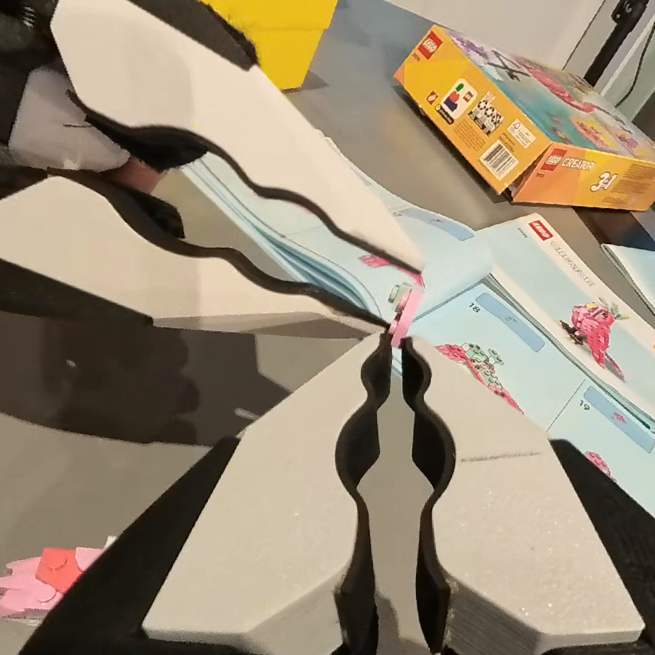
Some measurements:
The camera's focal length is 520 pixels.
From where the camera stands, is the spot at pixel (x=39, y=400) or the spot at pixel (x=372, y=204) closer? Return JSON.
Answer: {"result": "spot at pixel (x=372, y=204)"}
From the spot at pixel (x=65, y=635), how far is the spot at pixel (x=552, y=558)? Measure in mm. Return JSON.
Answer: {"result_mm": 64}
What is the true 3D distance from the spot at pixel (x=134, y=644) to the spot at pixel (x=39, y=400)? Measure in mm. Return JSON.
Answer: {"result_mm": 162}
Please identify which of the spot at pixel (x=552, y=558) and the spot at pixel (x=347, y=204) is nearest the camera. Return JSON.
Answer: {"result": "spot at pixel (x=552, y=558)"}
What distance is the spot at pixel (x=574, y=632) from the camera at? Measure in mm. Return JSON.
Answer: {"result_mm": 56}
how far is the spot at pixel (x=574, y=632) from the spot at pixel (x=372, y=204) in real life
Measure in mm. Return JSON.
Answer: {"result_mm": 112}
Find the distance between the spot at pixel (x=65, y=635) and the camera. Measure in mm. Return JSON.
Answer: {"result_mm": 66}
